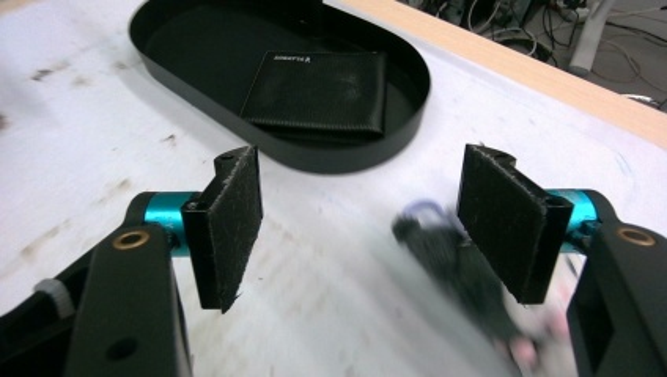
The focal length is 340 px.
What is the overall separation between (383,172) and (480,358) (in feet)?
0.43

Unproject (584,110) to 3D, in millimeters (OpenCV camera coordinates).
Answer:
(222, -69, 300)

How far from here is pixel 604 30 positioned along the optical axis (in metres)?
1.44

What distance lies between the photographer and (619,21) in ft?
4.86

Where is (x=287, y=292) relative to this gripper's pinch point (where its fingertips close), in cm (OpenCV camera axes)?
(-3.6, 5.5, 8.9)

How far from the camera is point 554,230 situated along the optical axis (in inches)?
3.03

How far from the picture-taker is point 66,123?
28.3 cm

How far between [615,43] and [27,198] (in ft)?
6.23

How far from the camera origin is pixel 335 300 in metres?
0.20

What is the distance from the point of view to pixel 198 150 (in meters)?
0.26

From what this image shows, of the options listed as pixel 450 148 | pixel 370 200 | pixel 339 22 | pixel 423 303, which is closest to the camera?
pixel 423 303

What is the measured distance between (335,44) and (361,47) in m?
0.03

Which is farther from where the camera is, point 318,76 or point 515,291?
point 318,76

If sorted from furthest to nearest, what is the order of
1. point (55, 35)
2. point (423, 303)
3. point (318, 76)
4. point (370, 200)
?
point (55, 35), point (318, 76), point (370, 200), point (423, 303)

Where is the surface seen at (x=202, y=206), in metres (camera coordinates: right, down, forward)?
(-0.030, 0.004, 0.077)

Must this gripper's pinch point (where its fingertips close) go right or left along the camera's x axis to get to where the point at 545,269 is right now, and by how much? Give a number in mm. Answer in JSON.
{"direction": "right", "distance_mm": 42}

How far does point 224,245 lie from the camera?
3.25 inches

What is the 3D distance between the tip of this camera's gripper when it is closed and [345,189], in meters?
0.13

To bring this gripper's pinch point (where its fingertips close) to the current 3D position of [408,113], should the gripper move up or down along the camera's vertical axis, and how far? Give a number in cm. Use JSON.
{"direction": "up", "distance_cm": 6.6}

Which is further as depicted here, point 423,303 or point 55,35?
point 55,35

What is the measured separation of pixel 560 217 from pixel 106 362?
89 mm

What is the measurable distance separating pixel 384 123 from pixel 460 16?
1.39m

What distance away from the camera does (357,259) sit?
0.695 feet

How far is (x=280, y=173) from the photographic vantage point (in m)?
0.25

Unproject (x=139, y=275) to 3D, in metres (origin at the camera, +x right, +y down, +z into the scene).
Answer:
(-0.035, 0.016, 0.061)

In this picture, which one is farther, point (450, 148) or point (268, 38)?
point (268, 38)

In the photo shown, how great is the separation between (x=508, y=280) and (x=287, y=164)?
0.607 feet
